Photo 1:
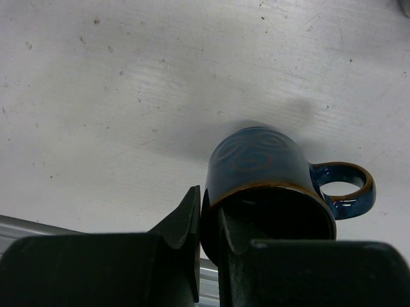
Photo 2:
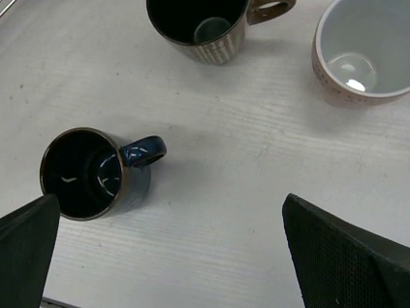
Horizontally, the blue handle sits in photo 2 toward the left.
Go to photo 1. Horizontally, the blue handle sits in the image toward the right.
